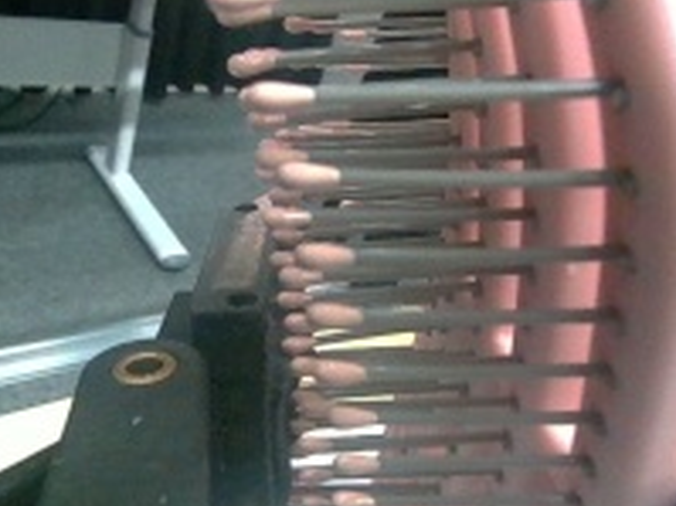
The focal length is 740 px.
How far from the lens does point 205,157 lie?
2053mm

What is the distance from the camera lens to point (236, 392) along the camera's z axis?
0.266 feet

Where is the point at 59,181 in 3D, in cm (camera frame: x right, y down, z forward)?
(-66.6, -17.1, 174.2)

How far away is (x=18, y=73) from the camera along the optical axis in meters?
1.561

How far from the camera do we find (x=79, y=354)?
1.317 metres

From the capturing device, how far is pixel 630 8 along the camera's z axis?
0.168 feet

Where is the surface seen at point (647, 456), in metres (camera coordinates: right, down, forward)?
(0.026, 0.017, 0.063)

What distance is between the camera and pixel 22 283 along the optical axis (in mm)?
1415

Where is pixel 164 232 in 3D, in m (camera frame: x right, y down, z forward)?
(-0.387, -0.046, 1.637)

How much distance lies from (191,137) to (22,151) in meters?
0.494

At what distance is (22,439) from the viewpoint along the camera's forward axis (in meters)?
0.406

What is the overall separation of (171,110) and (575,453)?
2294mm

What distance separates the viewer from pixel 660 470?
0.210 ft

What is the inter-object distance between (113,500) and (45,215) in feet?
5.534

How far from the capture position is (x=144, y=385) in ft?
0.230
